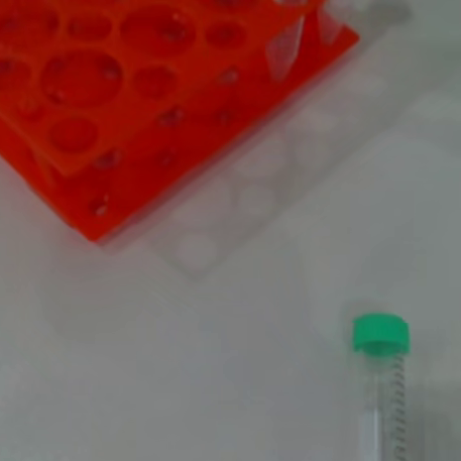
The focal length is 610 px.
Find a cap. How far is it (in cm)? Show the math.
Position in the image: (380, 333)
Edges: (352, 335), (410, 335)
Size in pixels = 410 - 352 = 58 px
True size ≈ 2.4 cm
Depth = focal length · true size / size in pixels = 610 · 2.4 / 58 = 25.2 cm
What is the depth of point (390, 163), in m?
0.32
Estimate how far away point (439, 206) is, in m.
0.30
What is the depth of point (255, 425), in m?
0.24
